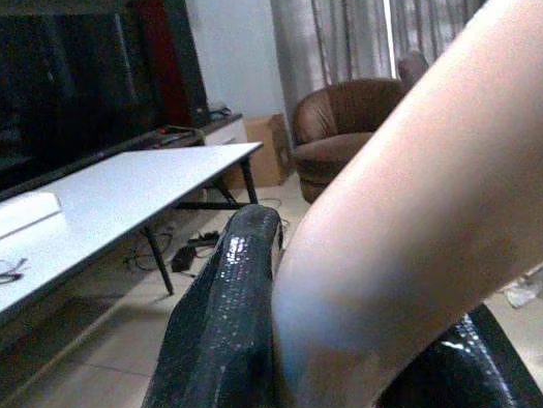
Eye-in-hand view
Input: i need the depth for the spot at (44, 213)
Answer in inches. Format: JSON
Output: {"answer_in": 43.2}
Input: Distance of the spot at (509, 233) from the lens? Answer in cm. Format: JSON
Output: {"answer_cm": 6.0}
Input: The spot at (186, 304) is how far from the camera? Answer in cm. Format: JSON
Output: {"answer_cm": 6.4}
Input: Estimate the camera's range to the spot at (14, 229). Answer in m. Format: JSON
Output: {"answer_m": 0.994}
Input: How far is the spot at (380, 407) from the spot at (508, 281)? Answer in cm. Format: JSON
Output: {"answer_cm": 2.8}
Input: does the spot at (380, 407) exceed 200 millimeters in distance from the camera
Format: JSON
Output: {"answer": false}
